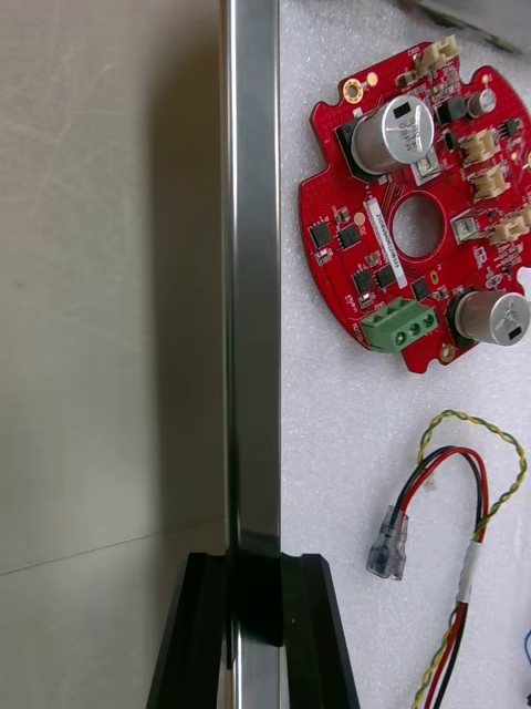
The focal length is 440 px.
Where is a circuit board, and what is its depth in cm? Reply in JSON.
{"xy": [476, 168], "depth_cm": 15.5}
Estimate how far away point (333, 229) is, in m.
0.141
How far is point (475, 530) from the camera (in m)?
0.193
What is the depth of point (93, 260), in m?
0.114
